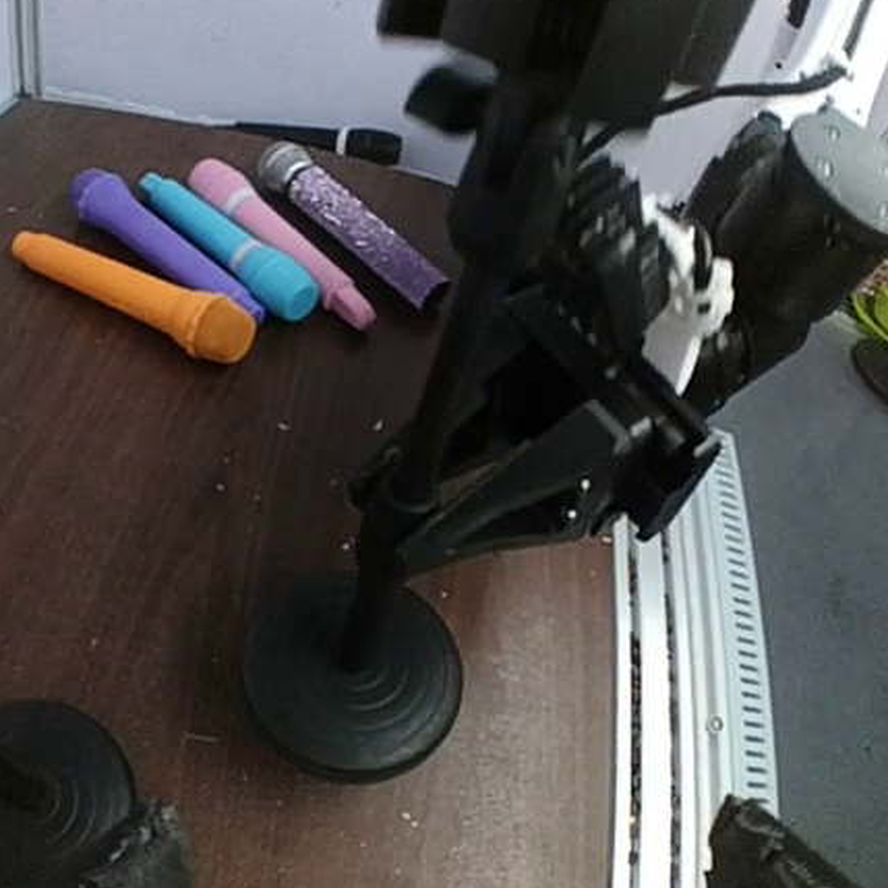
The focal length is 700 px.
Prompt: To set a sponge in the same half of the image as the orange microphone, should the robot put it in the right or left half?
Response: left

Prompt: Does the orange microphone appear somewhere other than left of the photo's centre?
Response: no

